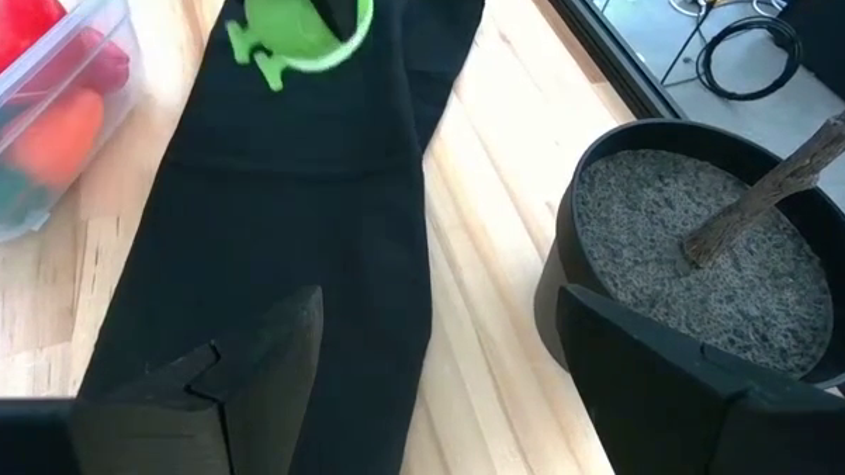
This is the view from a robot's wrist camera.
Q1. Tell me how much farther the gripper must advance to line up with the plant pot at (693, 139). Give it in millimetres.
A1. 118 millimetres.

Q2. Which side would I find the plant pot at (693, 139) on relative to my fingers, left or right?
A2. Right.

